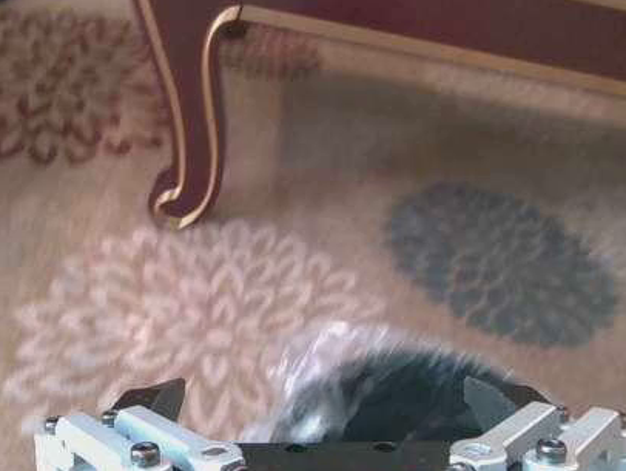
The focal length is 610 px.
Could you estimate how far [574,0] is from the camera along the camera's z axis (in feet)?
2.112

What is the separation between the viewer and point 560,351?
797mm

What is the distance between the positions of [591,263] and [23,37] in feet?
3.609

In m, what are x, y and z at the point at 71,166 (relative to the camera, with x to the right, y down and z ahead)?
(-0.356, -0.102, 0.887)

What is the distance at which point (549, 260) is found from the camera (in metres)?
0.954

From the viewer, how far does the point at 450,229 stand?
96.2 centimetres

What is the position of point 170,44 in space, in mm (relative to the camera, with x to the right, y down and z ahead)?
(-158, -211, 670)

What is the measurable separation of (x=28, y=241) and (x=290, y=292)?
33.6 centimetres

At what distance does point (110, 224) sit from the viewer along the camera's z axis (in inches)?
31.75

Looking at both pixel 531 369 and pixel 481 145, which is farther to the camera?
pixel 481 145

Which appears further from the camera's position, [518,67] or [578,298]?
[578,298]

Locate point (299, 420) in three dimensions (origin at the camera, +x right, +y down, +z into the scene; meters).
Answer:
(-0.007, 0.101, 0.329)

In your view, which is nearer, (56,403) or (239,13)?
(56,403)

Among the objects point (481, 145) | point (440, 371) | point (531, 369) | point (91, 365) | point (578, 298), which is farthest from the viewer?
point (481, 145)

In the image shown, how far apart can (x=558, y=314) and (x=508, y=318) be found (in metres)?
0.085

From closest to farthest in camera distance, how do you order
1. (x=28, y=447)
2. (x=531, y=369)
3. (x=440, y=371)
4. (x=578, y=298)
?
1. (x=440, y=371)
2. (x=28, y=447)
3. (x=531, y=369)
4. (x=578, y=298)

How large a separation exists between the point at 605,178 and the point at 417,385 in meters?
0.990

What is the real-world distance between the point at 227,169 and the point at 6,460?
546mm

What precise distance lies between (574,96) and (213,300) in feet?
3.844

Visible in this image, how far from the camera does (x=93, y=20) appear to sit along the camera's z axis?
127.7cm

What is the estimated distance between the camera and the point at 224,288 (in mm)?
761

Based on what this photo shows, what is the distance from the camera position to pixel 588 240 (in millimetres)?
1020

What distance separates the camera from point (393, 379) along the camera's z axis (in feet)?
1.237
